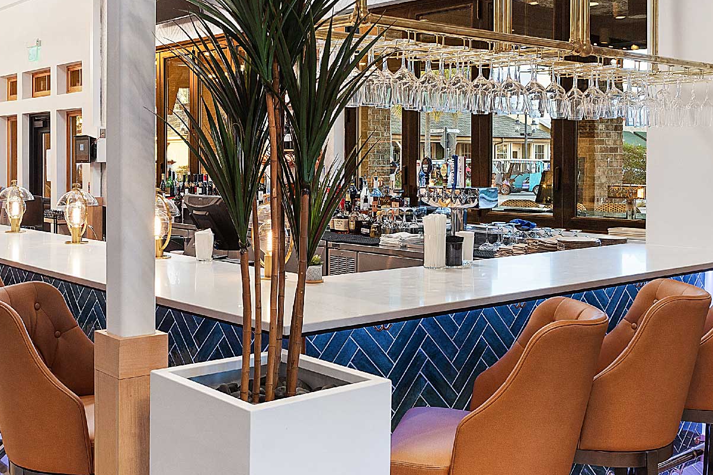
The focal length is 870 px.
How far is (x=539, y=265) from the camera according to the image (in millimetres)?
3947

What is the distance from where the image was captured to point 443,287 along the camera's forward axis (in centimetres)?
325

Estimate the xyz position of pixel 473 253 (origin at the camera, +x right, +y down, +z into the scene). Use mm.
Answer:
(578, 75, 4421)

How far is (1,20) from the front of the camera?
1392 centimetres

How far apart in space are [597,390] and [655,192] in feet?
9.10

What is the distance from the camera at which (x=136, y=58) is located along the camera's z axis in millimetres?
2267

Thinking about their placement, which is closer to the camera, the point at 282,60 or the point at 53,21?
the point at 282,60

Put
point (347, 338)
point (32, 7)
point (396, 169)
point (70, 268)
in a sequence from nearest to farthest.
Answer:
point (347, 338) → point (70, 268) → point (396, 169) → point (32, 7)

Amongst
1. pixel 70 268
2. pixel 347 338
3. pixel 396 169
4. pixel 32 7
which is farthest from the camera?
pixel 32 7

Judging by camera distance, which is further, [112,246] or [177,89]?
[177,89]

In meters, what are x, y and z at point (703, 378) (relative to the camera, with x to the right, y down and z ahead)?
(1.18, 0.48, 3.13)

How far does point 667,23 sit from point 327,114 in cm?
345

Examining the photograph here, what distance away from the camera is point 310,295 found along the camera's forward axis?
2991mm

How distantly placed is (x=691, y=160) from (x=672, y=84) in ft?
1.66

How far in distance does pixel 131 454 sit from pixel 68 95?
10378 mm

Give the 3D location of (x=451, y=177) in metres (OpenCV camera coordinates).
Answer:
(0.72, -0.47, 6.74)

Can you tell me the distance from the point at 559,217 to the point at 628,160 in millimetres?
647

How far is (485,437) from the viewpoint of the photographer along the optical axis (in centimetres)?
226

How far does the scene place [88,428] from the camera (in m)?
2.38

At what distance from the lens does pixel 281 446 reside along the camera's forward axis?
6.24ft

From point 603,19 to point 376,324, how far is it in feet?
12.7

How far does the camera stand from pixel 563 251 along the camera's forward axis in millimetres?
4648
